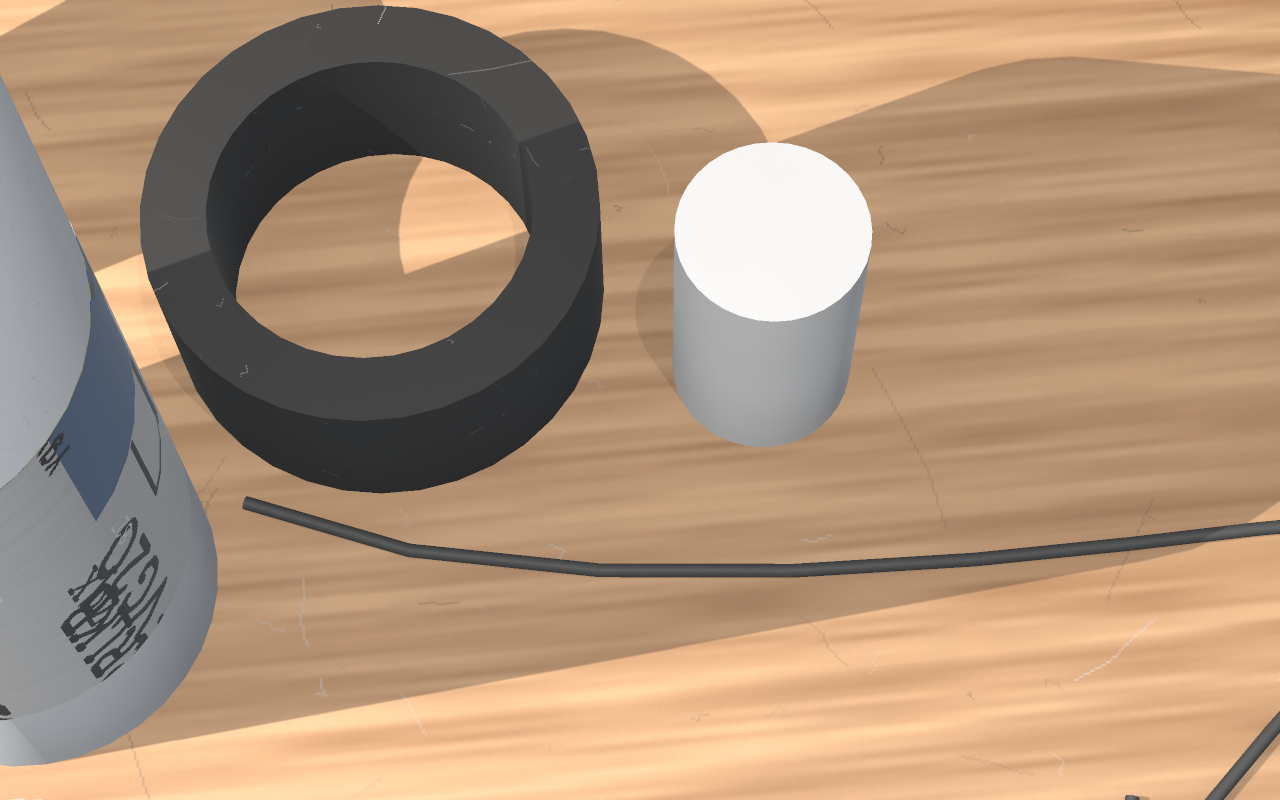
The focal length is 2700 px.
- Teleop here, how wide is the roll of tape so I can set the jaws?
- The roll of tape: about 10.5cm.
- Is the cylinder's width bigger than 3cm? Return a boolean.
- true
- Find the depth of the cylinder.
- It's 58.5cm away.
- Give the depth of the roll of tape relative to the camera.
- Somewhere near 66.0cm.
